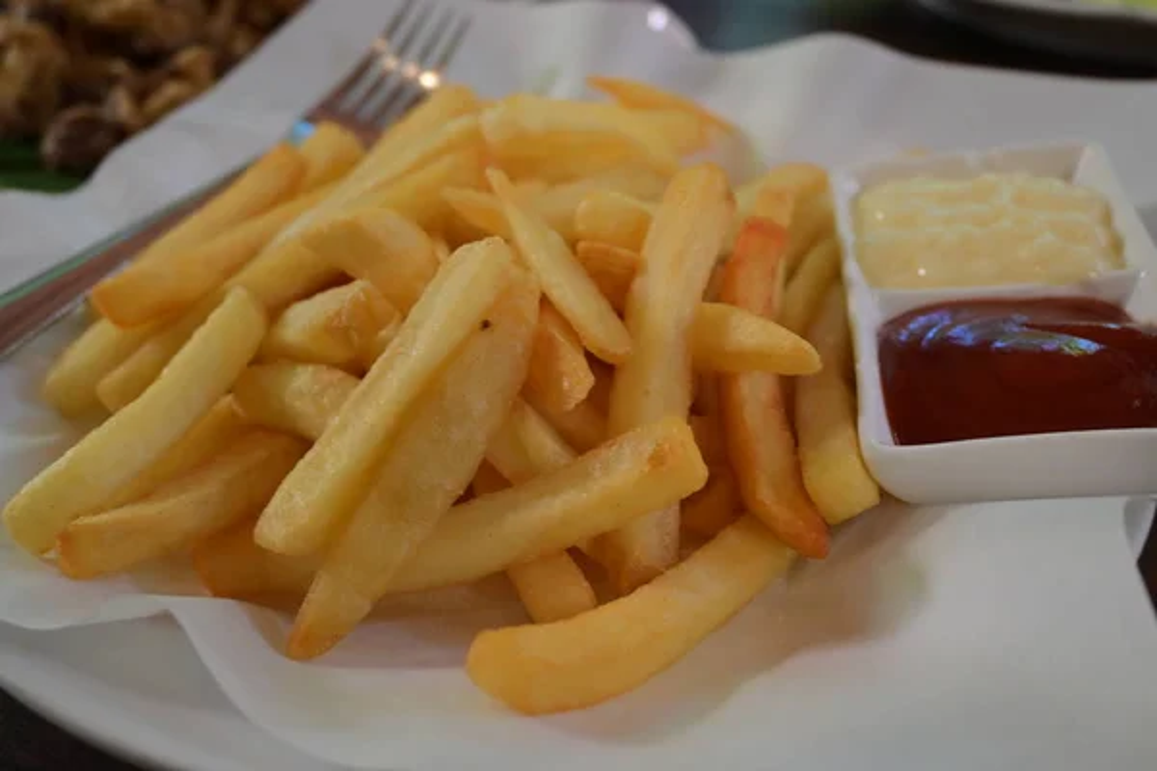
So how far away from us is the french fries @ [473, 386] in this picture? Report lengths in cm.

~26.1 cm

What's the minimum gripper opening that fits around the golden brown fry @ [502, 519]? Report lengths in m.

~0.012 m

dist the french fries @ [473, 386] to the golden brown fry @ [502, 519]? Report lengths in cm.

~2.2 cm

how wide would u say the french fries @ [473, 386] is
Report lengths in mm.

~139 mm

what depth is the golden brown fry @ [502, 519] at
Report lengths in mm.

~261 mm

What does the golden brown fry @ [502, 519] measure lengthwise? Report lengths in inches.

~3.2 in

